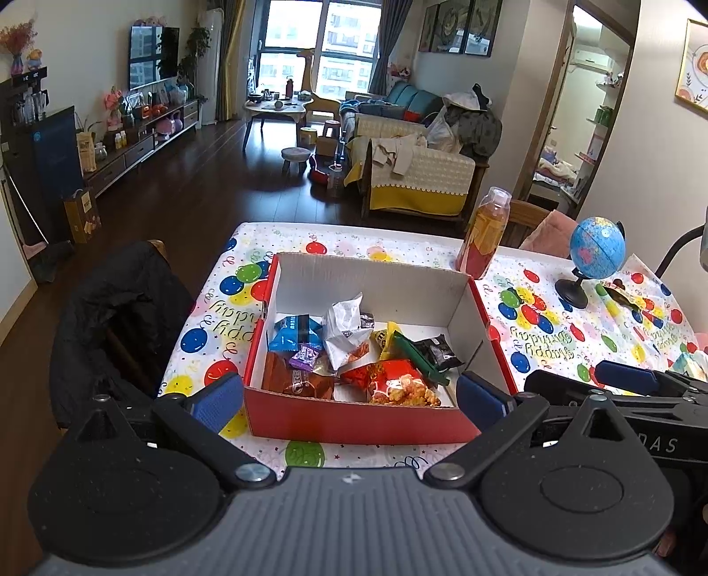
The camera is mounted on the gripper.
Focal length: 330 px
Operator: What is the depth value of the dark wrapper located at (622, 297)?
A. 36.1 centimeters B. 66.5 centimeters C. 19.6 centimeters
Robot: B
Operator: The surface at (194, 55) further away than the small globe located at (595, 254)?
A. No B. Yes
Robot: B
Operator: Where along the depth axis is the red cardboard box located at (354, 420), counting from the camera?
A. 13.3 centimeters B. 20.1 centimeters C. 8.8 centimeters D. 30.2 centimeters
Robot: D
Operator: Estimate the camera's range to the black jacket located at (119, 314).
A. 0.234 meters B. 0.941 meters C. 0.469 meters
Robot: C
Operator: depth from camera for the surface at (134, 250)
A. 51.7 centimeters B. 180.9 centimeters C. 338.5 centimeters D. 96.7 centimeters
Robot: A
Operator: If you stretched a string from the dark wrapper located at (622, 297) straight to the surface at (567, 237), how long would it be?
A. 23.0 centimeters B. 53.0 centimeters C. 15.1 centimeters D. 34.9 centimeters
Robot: D
